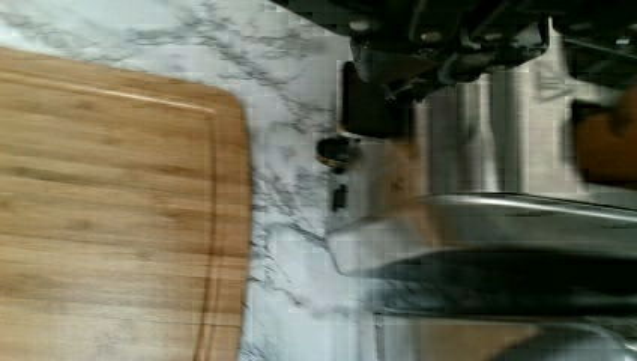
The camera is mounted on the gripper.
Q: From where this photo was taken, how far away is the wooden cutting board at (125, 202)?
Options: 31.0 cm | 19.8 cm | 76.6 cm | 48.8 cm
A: 31.0 cm
